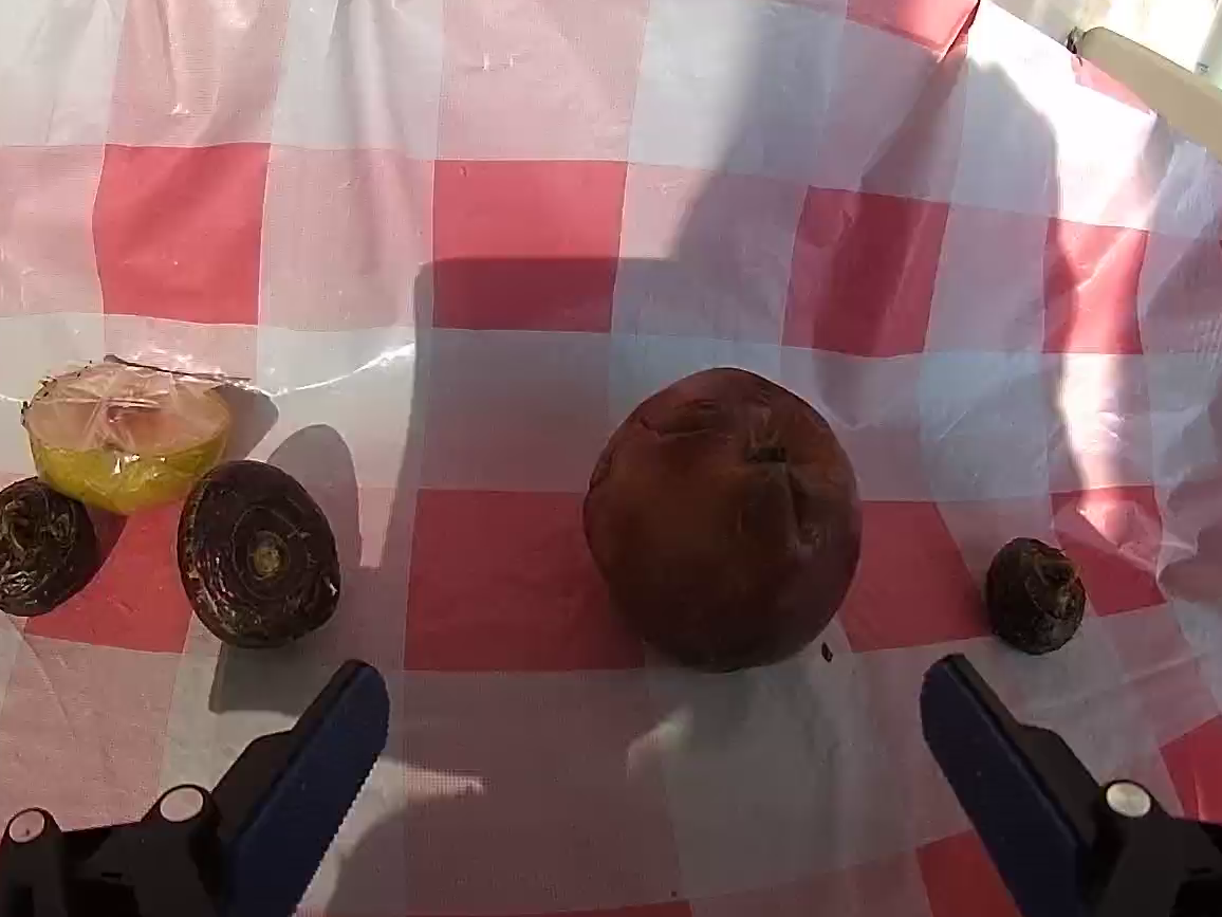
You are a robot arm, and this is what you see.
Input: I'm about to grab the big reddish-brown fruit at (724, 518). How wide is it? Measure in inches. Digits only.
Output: 2.3
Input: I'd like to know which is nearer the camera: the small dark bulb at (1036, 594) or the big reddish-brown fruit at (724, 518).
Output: big reddish-brown fruit
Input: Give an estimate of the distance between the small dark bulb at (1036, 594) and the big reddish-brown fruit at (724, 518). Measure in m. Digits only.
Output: 0.115
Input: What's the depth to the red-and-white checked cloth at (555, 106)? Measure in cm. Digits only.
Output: 15.4
